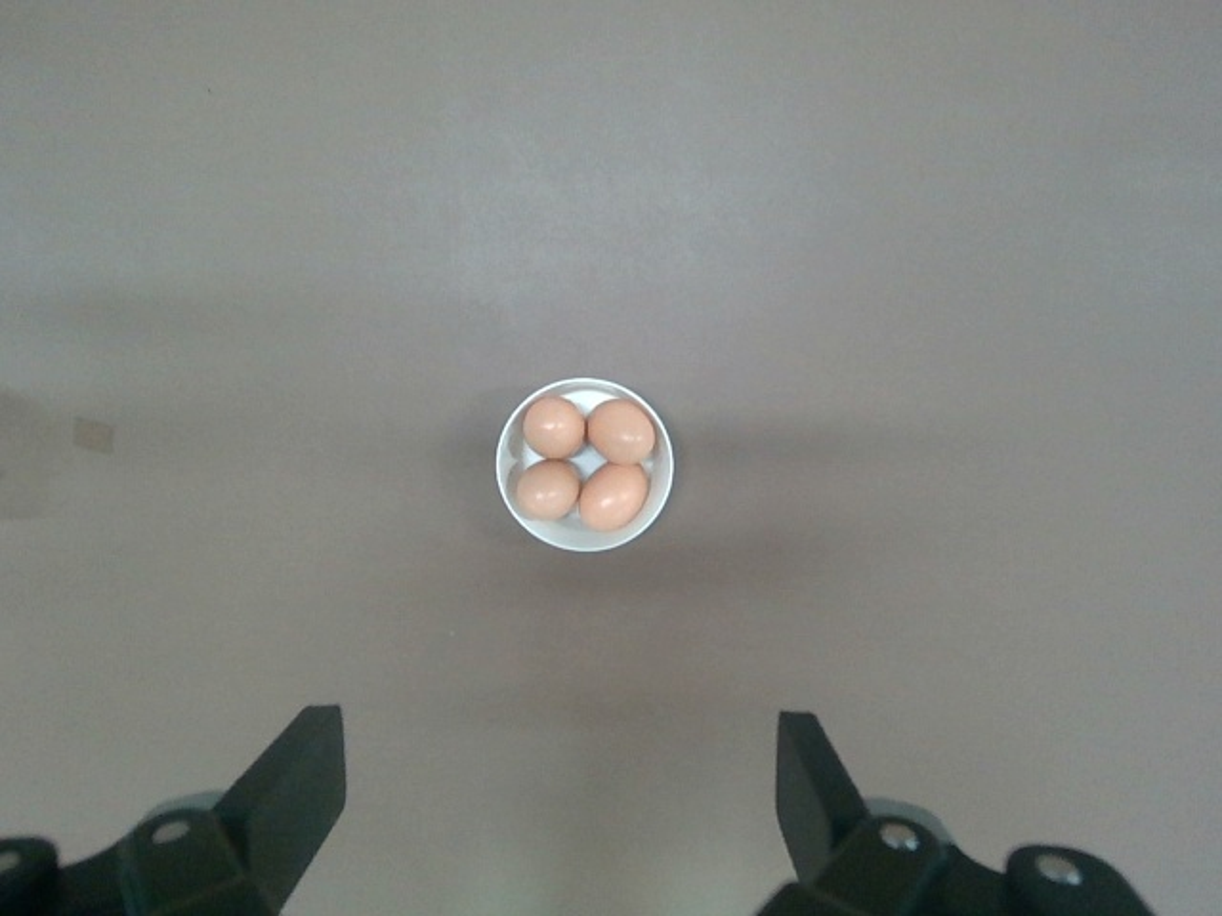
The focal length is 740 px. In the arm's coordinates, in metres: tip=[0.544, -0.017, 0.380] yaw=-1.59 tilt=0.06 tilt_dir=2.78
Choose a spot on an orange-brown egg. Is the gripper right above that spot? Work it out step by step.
Orange-brown egg: at (554, 424)
Spot straight below the gripper: (605, 460)
Gap right in the picture ≈ -0.032 m
Gap up in the picture ≈ 0.027 m
Picture right, in the arm's axes = (cos(yaw), sin(yaw)) = (cos(-1.59), sin(-1.59)) = (-0.019, -1.000)
Picture up, in the arm's axes = (-sin(yaw), cos(yaw)) = (1.000, -0.019)
Move = gap right · picture right + gap up · picture up = -0.032 · (-0.019, -1.000) + 0.027 · (1.000, -0.019) = (0.028, 0.031) m
Target = tip + move = (0.544, -0.017) + (0.028, 0.031) = (0.572, 0.014) m
Length of the move = √(0.028² + 0.031²) = 0.042 m
Lined up (within 0.02 m)? 0.042 ≥ 0.02, so no
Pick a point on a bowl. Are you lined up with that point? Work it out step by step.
Bowl: at (566, 533)
Spot straight below the gripper: (605, 460)
Gap right in the picture ≈ -0.028 m
Gap up in the picture ≈ -0.051 m
Picture right, in the arm's axes = (cos(yaw), sin(yaw)) = (cos(-1.59), sin(-1.59)) = (-0.019, -1.000)
Picture up, in the arm's axes = (-sin(yaw), cos(yaw)) = (1.000, -0.019)
Move = gap right · picture right + gap up · picture up = -0.028 · (-0.019, -1.000) + (-0.051) · (1.000, -0.019) = (-0.050, 0.029) m
Target = tip + move = (0.544, -0.017) + (-0.050, 0.029) = (0.494, 0.012) m
Length of the move = √((-0.050)² + 0.029²) = 0.058 m
Lined up (within 0.02 m)? 0.058 ≥ 0.02, so no
